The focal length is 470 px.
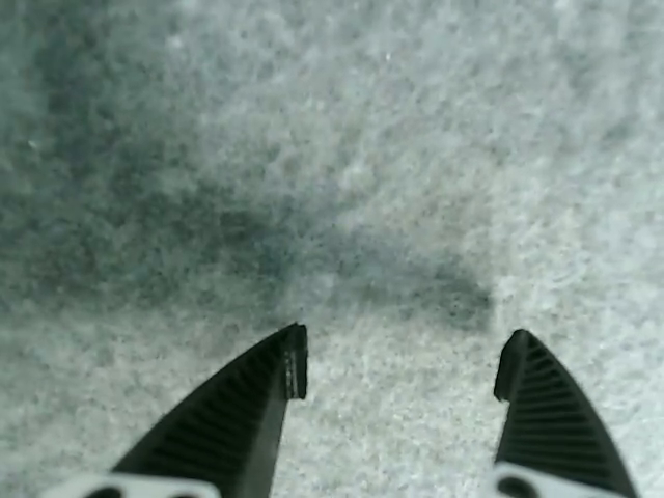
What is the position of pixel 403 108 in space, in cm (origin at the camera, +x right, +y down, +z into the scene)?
(1.4, -3.4, 11.2)

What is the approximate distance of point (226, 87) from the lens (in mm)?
110

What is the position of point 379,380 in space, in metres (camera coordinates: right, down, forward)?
(0.010, 0.037, 0.134)

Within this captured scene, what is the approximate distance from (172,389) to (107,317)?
27 millimetres

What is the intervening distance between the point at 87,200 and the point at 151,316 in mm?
34

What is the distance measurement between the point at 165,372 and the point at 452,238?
8.8cm

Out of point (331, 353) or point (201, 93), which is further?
point (331, 353)

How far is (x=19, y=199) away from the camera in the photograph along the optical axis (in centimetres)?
11.8

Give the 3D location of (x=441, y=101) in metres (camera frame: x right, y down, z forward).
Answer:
(0.023, -0.035, 0.111)

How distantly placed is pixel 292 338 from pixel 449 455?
0.067m

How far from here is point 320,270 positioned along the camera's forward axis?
124mm

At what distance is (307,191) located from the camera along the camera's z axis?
0.384ft

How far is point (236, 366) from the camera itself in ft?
0.331

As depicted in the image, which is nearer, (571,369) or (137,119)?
(137,119)

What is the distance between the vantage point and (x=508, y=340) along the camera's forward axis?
0.119m

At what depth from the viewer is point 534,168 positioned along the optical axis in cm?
11.6

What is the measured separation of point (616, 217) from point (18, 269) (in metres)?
0.156

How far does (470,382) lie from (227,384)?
0.072 metres

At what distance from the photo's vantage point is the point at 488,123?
113 mm

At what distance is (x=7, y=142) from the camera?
11.3 centimetres
